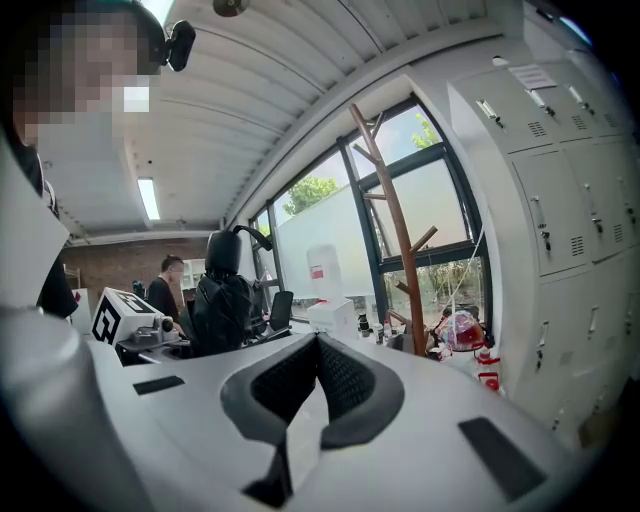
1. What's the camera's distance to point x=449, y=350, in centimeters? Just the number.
67.1
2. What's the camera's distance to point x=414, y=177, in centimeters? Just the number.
111.8
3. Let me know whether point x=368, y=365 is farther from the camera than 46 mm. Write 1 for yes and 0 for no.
1
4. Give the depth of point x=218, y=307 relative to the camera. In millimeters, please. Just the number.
123
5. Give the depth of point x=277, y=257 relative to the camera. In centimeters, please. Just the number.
246.1
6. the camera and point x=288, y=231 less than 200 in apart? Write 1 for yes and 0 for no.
1
